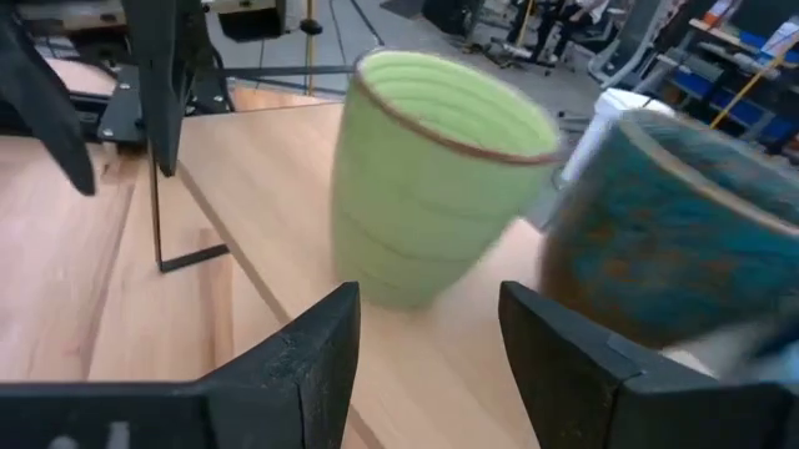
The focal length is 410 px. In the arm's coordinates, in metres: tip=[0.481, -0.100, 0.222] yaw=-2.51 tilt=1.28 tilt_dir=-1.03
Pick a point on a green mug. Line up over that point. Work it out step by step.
Green mug: pixel (447, 156)
Spot straight below the gripper: (360, 434)
Error right in the picture ≈ 0.001 m
Error up in the picture ≈ 0.046 m
Picture right, in the arm's axes = (cos(yaw), sin(yaw)) = (cos(-2.51), sin(-2.51)) = (-0.807, -0.590)
Picture up, in the arm's axes = (-sin(yaw), cos(yaw)) = (0.590, -0.807)
Move = error right × picture right + error up × picture up = 0.001 × (-0.807, -0.590) + 0.046 × (0.590, -0.807) = (0.026, -0.038) m
Target = tip + move = (0.481, -0.100) + (0.026, -0.038) = (0.507, -0.138) m
Length of the move = √(0.026² + (-0.038)²) = 0.046 m
Lined up to begin with (within 0.02 m)? 0.046 ≥ 0.02, so no
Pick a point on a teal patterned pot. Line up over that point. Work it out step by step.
Teal patterned pot: pixel (672, 245)
Spot straight below the gripper: (360, 434)
Error right in the picture ≈ 0.096 m
Error up in the picture ≈ 0.041 m
Picture right, in the arm's axes = (cos(yaw), sin(yaw)) = (cos(-2.51), sin(-2.51)) = (-0.807, -0.590)
Picture up, in the arm's axes = (-sin(yaw), cos(yaw)) = (0.590, -0.807)
Move = error right × picture right + error up × picture up = 0.096 × (-0.807, -0.590) + 0.041 × (0.590, -0.807) = (-0.053, -0.090) m
Target = tip + move = (0.481, -0.100) + (-0.053, -0.090) = (0.428, -0.190) m
Length of the move = √((-0.053)² + (-0.090)²) = 0.104 m
Lined up to begin with (within 0.02 m)? 0.104 ≥ 0.02, so no
